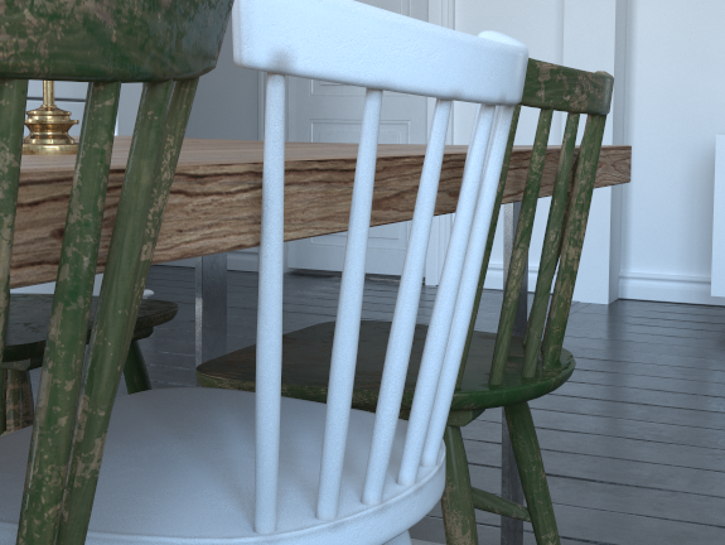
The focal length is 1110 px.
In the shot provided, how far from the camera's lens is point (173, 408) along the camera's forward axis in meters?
1.22

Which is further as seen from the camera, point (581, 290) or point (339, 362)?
point (581, 290)

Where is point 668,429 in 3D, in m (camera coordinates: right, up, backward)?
(0.76, -0.39, -2.74)

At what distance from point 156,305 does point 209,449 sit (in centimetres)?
85

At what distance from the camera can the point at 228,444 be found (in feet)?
3.54

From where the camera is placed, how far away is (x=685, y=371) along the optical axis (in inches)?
133

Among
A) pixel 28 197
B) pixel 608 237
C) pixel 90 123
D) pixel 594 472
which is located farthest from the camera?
pixel 608 237

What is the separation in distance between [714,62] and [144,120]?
434 cm

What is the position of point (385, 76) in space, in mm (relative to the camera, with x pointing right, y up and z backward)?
(16, 137, -771)

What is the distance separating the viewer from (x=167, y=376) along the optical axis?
3350 mm

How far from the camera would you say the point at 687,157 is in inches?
183

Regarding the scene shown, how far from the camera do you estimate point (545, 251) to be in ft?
4.29

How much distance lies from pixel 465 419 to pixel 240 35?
69cm

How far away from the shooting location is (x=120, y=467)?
3.32 feet

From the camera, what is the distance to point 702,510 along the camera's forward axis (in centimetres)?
216

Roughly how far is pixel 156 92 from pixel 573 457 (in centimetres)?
209

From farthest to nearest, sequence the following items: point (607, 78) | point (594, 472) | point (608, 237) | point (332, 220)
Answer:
point (608, 237) → point (594, 472) → point (607, 78) → point (332, 220)

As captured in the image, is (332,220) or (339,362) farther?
(332,220)

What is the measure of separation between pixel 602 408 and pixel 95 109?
2.58 m

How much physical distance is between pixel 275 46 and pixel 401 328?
0.25 m

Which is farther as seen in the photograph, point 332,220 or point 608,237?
point 608,237

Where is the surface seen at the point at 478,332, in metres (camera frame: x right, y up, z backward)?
(0.17, -0.09, -1.64)

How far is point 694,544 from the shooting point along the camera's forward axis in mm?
1986
